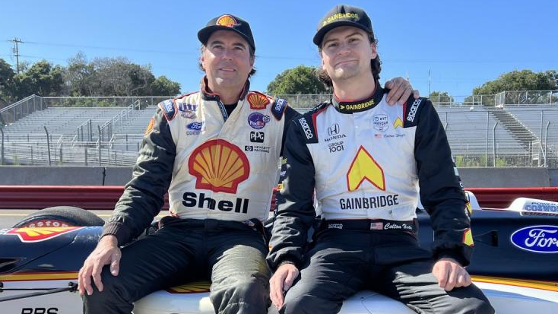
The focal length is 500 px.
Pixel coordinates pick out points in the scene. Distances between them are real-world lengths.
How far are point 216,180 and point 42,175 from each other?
9.83 m

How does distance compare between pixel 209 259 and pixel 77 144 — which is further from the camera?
pixel 77 144

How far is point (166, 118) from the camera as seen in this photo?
2.91 meters

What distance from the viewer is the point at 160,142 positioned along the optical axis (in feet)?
9.37

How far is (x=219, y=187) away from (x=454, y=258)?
4.25 feet

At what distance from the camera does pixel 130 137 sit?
22365 millimetres

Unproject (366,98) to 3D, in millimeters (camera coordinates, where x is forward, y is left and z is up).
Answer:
(2602, -453, 302)

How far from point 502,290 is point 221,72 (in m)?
1.88

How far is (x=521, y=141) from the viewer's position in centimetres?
1693

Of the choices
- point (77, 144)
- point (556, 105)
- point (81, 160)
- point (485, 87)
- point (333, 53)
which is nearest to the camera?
point (333, 53)

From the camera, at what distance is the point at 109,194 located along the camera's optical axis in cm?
904

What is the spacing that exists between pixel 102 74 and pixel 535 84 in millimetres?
51995

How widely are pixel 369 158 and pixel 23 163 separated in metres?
13.9

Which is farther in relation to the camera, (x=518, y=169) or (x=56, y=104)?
(x=56, y=104)

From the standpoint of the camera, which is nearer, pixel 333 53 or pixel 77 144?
pixel 333 53

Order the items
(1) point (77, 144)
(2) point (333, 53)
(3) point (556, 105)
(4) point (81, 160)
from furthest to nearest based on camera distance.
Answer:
(3) point (556, 105) > (1) point (77, 144) > (4) point (81, 160) > (2) point (333, 53)

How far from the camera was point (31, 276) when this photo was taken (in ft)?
8.75

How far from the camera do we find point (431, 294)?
2049 mm

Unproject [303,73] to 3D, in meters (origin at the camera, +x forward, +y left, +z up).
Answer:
(55.34, -2.71, 9.15)

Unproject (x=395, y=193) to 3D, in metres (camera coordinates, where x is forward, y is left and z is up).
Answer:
(2.47, -0.57, -0.18)

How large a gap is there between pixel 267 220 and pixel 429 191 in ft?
3.13

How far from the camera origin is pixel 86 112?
88.2 feet

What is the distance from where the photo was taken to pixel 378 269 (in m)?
2.33
